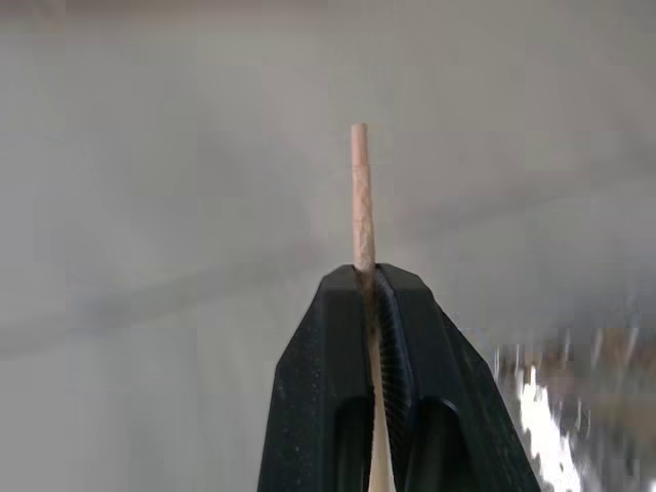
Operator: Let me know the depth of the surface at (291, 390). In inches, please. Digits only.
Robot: 2.4
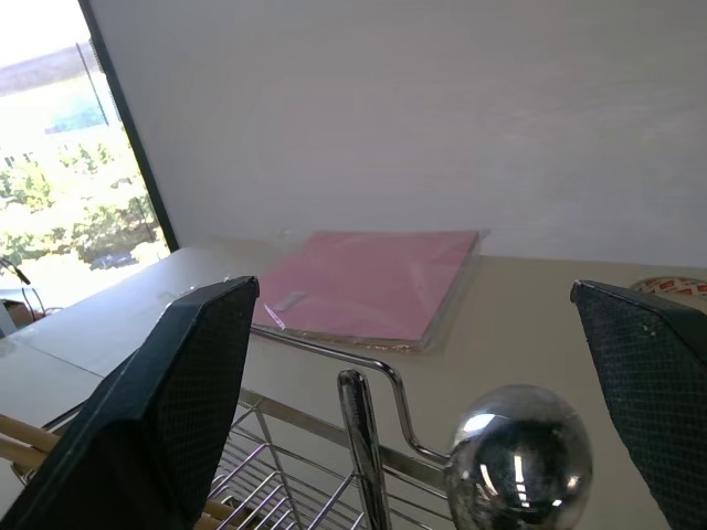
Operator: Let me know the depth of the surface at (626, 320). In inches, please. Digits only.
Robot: 3.2
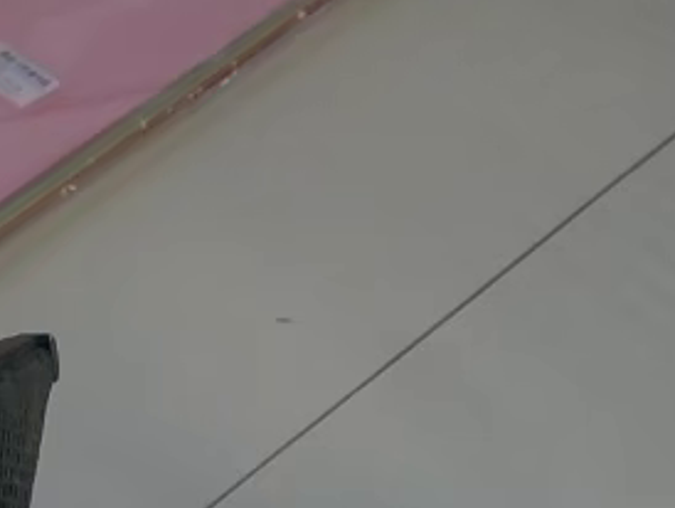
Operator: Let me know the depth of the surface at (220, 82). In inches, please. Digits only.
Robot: 14.1
